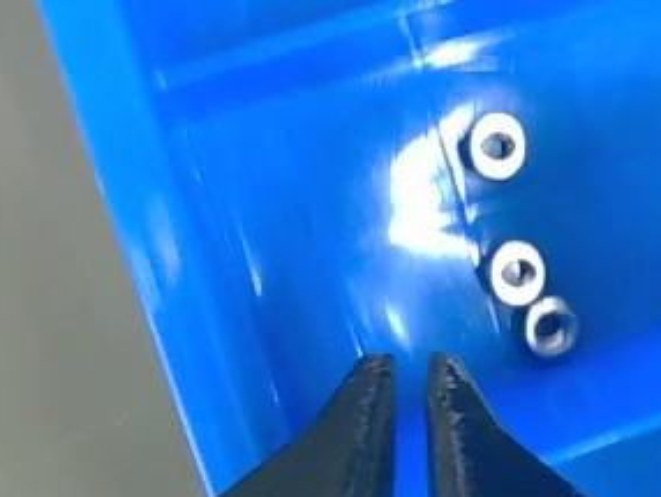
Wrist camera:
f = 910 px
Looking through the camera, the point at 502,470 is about 93 millimeters away.
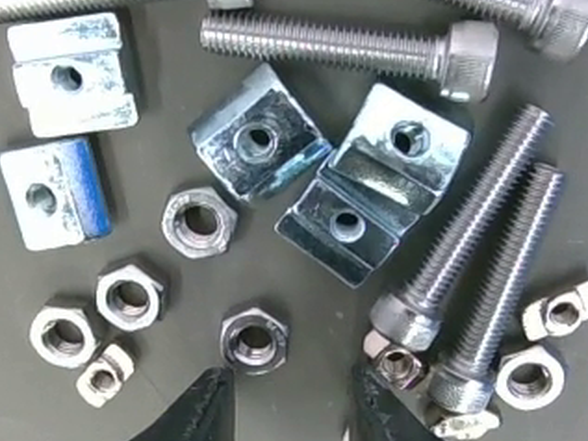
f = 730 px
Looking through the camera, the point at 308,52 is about 123 millimeters away.
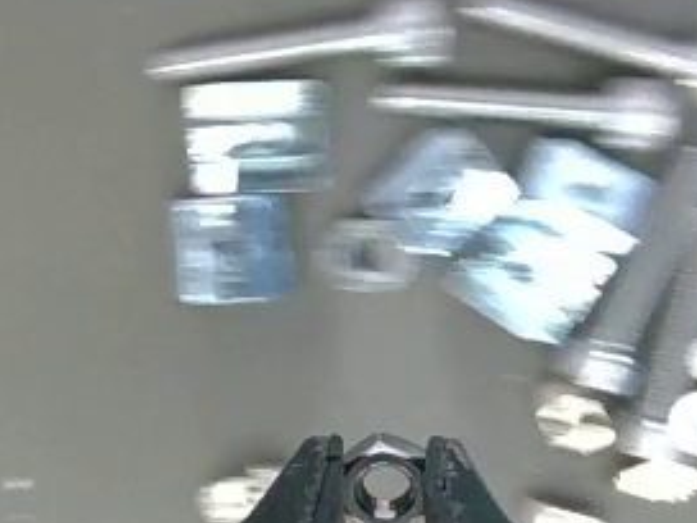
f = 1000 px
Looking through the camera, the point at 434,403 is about 194 millimeters away.
